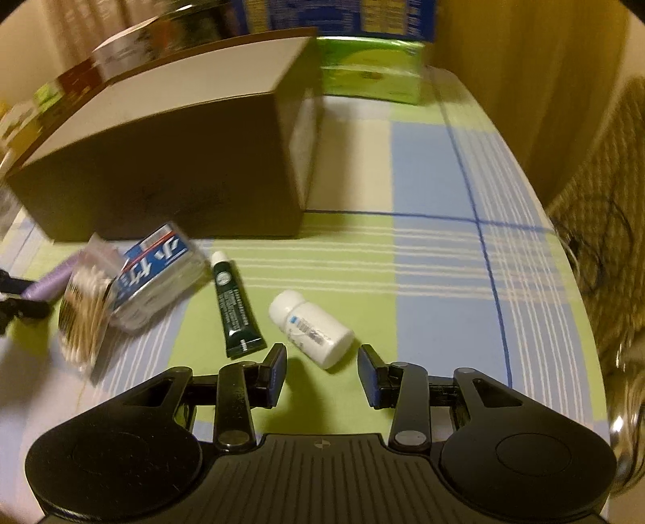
To get to the white bottle in this view, which way must the box seen at 204,140 slide, left or right?
Answer:
right
Assess: is the white bottle narrow enough for a finger spread of 40 mm? True or false?
Answer:
true
To reach the box seen at 204,140 in this image, which way should the white bottle go vertically?
Answer:
up
